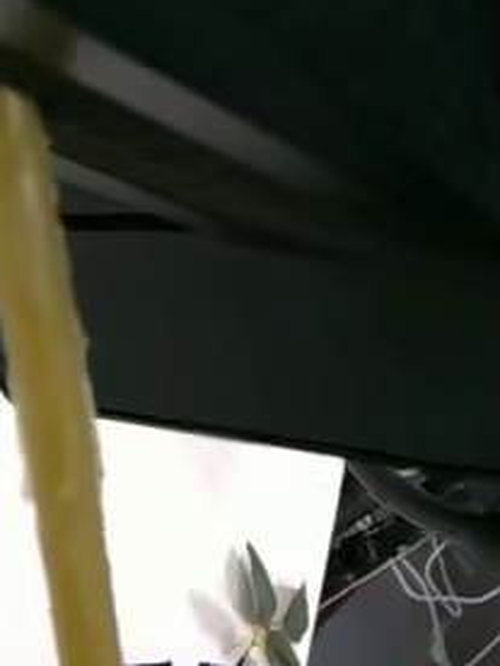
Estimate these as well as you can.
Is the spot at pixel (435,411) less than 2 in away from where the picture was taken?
No.
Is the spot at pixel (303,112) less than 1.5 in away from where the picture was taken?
No.
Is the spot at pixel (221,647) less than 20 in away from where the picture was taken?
No.
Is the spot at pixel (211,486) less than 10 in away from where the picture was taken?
No.
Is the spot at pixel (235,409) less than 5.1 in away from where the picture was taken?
Yes.
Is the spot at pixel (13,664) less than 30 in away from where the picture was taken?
Yes.
